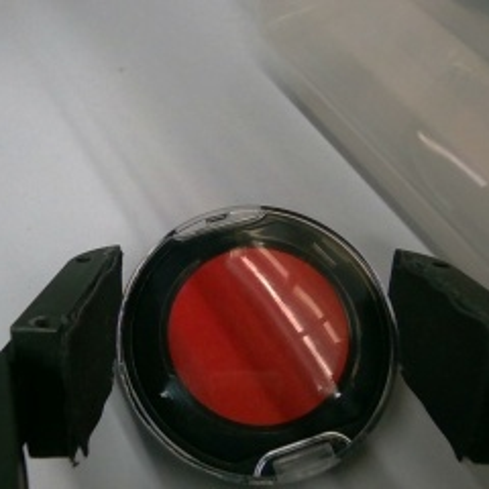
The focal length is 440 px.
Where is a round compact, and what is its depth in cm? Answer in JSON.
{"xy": [257, 337], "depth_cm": 8.3}
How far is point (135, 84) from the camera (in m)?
0.145
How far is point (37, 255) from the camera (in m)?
0.119
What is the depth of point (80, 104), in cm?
14.1
